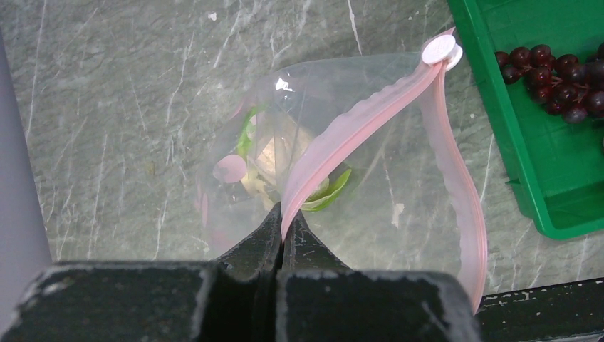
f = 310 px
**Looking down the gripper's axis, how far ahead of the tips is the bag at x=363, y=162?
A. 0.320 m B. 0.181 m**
B. 0.181 m

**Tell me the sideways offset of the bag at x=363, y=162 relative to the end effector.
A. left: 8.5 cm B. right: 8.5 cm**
B. right: 8.5 cm

